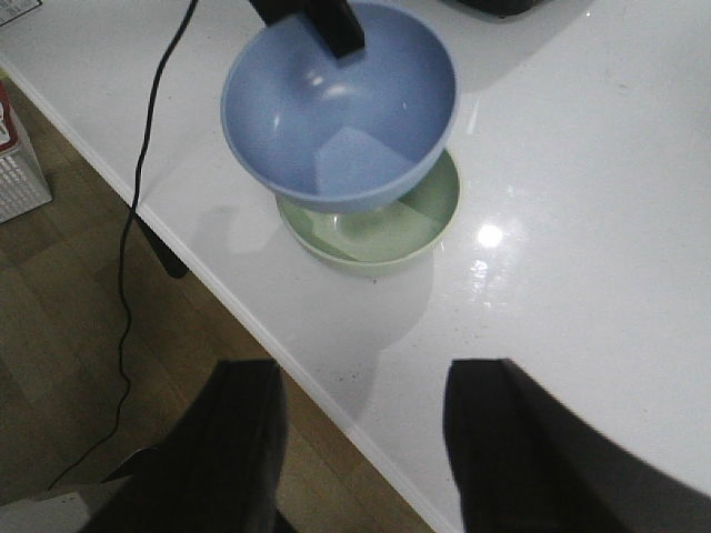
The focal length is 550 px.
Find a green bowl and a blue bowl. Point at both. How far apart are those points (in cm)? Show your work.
Green bowl: pixel (369, 243), depth ≈ 43.2 cm
Blue bowl: pixel (344, 133), depth ≈ 36.9 cm
Difference across the image ≈ 7.5 cm
Depth difference = 43.2 − 36.9 = 6.3 cm
Total distance = √(difference across the image² + depth difference²) = √(7.5² + 6.3²) = 9.8 cm
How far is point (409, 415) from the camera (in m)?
0.368
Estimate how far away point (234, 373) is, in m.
0.102
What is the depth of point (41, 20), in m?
0.572
